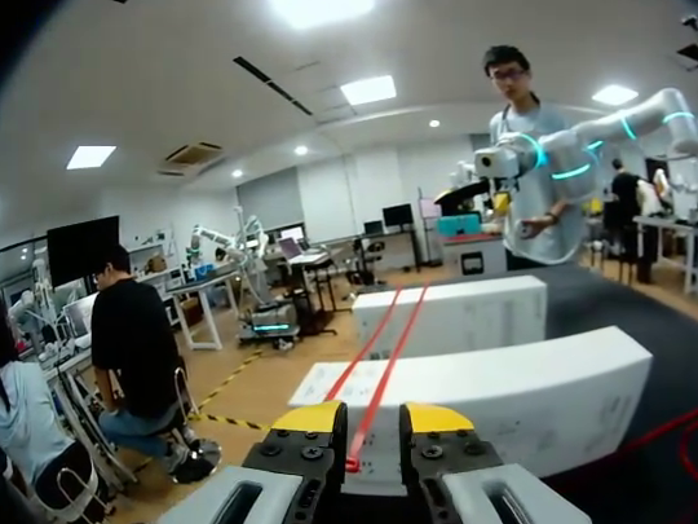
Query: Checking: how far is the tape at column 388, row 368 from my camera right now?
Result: The camera is 7.7 inches from the tape at column 388, row 368.
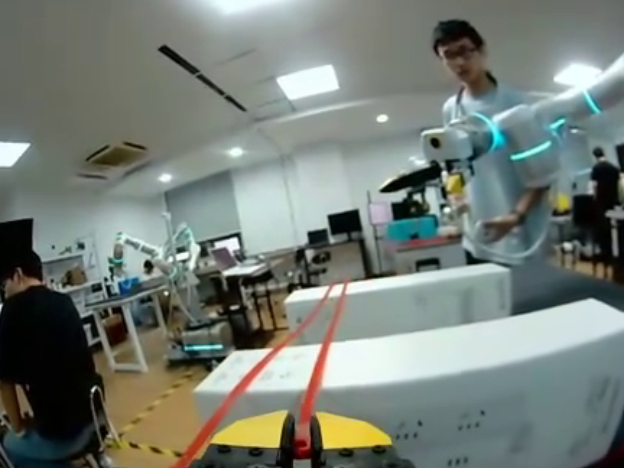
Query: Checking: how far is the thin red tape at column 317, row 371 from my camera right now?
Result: The camera is 5.8 inches from the thin red tape at column 317, row 371.
